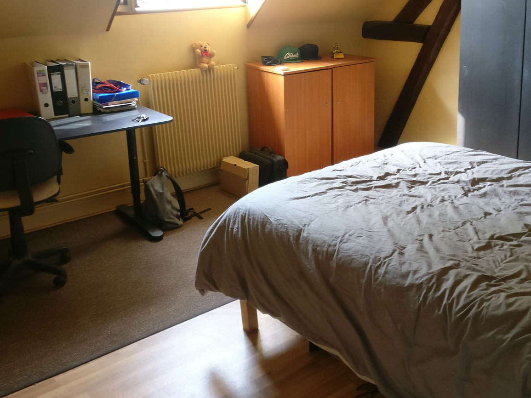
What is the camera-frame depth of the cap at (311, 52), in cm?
501.0
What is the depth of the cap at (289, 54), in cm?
487.9
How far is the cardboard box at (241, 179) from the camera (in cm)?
458.4
